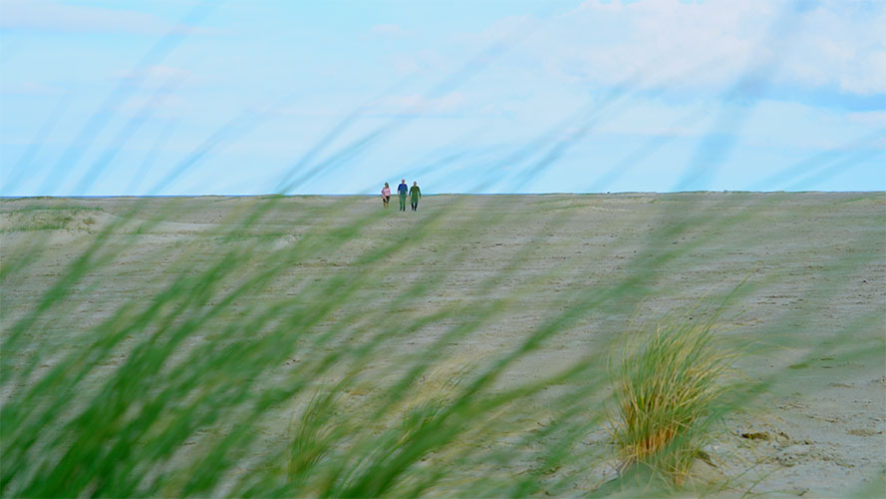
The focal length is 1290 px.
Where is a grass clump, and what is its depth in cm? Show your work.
Pixel: (668, 398)
Endpoints: (646, 470), (690, 320)
Span in the image = √((690 − 646)² + (470 − 320)²) = 156 px
Physical span ≈ 55.0 cm
Distance from the camera = focal length × physical span ÷ span in the image = 1290 × 55.0 ÷ 156 = 454.8 cm
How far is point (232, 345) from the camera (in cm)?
260.3
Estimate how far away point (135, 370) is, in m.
2.600
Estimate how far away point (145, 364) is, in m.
2.596
